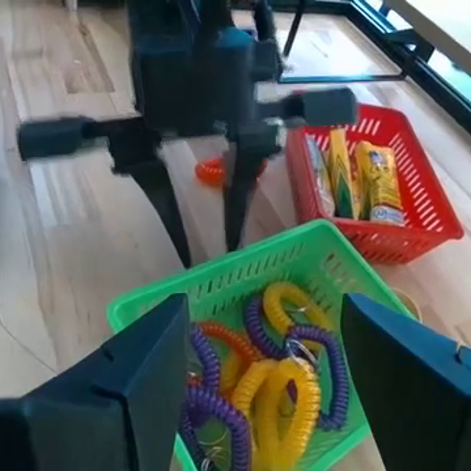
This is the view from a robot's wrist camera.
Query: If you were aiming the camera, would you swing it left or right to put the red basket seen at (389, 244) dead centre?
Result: right
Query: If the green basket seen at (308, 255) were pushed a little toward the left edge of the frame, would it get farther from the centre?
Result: no
